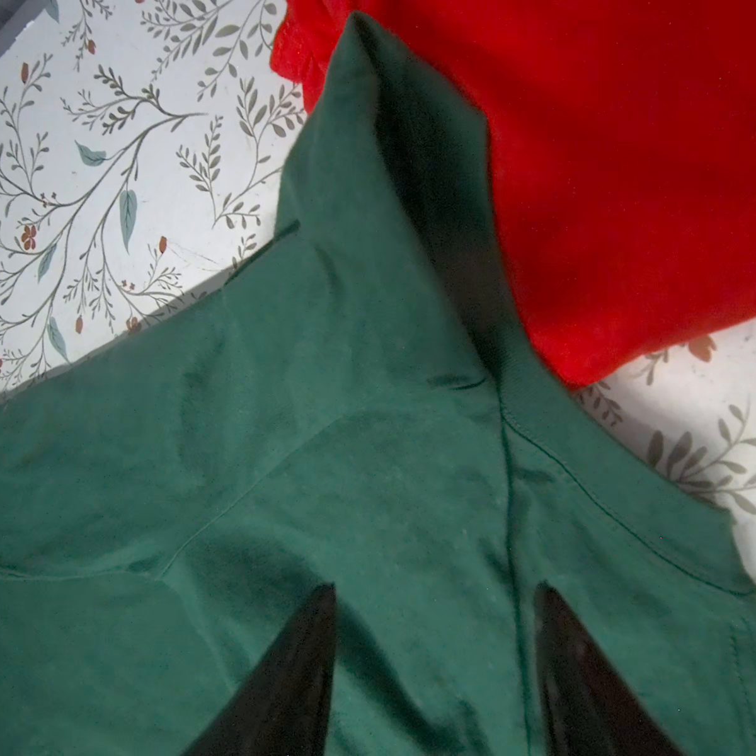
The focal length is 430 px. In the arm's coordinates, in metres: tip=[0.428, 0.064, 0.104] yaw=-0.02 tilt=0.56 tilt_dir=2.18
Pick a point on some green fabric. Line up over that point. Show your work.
Green fabric: pixel (337, 429)
Where the gripper would land: (498, 502)
Gap right in the image ≈ -0.068 m
Gap up in the image ≈ 0.025 m
Image right, in the arm's axes = (cos(yaw), sin(yaw)) = (cos(-0.02), sin(-0.02)) = (1.000, -0.020)
Image up, in the arm's axes = (-sin(yaw), cos(yaw)) = (0.020, 1.000)
Move = gap right × image right + gap up × image up = -0.068 × (1.000, -0.020) + 0.025 × (0.020, 1.000) = (-0.068, 0.026) m
New position = tip + move = (0.428, 0.064) + (-0.068, 0.026) = (0.360, 0.090) m
Length of the move = √((-0.068)² + 0.026²) = 0.073 m
Lined up before the move (within 0.02 m)? 0.073 ≥ 0.02, so no
